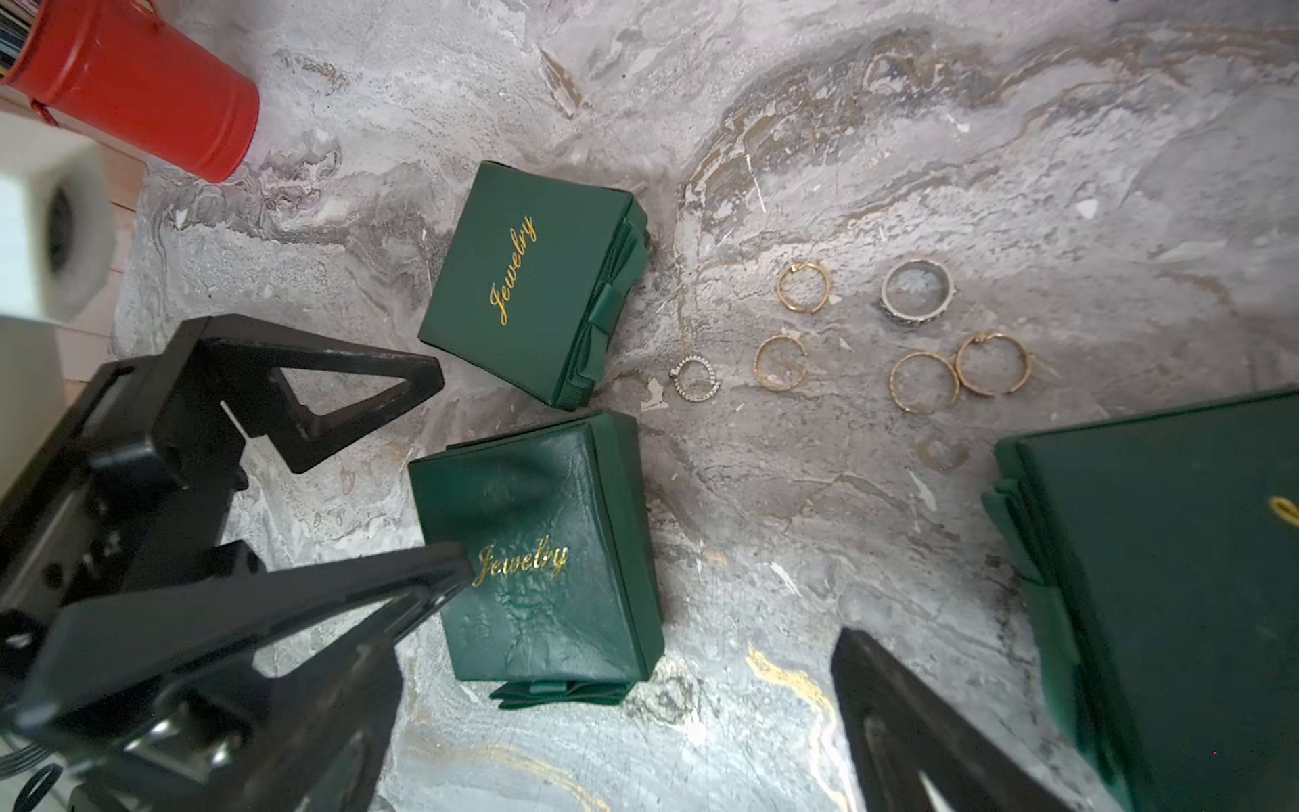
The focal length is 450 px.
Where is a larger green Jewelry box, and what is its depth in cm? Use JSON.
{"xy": [548, 258], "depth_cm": 19.1}
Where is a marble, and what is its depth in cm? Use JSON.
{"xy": [1062, 147], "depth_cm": 15.2}
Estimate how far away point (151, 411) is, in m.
0.13
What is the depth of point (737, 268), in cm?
19.3
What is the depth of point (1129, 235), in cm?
14.2
